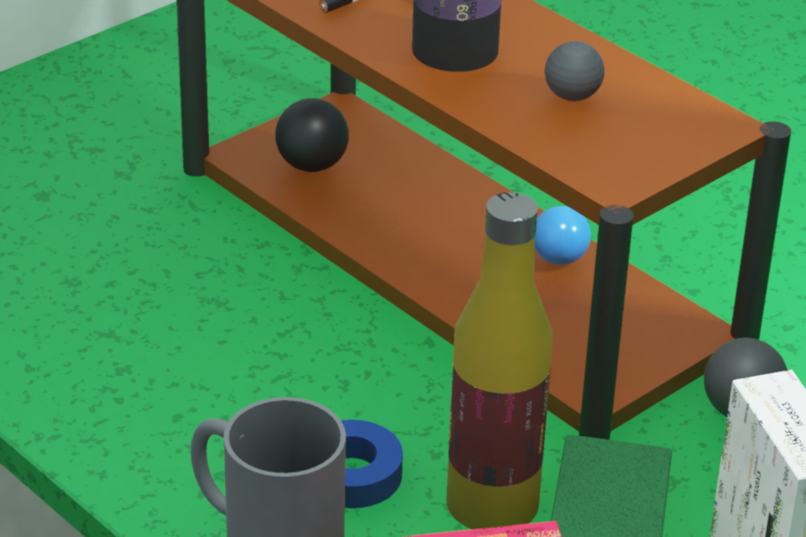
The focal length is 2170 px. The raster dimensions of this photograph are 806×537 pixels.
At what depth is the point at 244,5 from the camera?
1566 millimetres

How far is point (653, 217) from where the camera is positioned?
1668 mm

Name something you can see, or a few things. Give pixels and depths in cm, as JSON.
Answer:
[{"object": "mug", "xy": [278, 449], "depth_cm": 133.4}, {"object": "bottle", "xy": [500, 378], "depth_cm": 130.3}]

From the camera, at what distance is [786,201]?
1690mm

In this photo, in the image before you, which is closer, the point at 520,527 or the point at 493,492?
the point at 520,527

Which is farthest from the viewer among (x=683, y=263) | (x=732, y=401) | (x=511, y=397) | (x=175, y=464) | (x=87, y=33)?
(x=87, y=33)

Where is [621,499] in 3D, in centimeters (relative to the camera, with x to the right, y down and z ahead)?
(13.7, 14.5, 136.1)

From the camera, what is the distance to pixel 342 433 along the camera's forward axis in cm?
128.8

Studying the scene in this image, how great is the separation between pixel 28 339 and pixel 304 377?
0.198m

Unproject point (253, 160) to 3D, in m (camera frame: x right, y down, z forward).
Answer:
(-0.116, -0.084, 1.690)

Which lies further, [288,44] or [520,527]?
[288,44]

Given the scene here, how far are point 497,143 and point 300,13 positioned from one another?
0.696 ft

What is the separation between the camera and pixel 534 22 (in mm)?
1535

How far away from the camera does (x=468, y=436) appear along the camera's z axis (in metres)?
1.339

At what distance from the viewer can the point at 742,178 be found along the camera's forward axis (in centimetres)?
171.6

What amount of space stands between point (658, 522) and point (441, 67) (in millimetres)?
348

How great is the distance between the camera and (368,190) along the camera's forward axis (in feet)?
5.448

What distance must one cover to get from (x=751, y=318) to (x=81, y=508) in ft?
1.564
